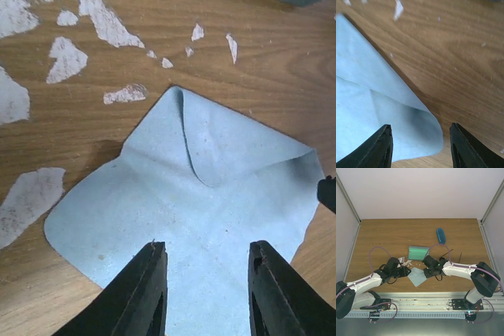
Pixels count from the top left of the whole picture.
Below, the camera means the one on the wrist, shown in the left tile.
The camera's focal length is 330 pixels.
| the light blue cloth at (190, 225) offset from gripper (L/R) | left by 0.8 cm |
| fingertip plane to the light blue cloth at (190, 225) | 5.3 cm |
